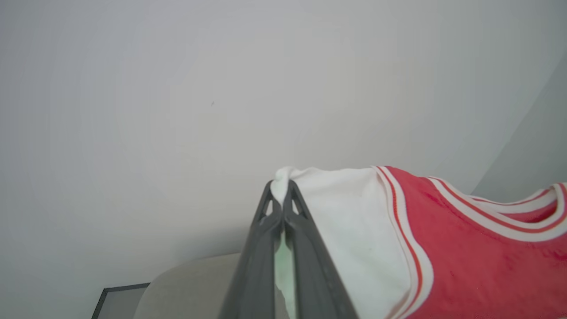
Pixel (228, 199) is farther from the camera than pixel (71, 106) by 17.4 cm.
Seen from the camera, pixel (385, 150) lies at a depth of 52.4 cm.
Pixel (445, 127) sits 51.7 cm from the camera.
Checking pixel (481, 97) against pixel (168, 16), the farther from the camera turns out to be pixel (481, 97).
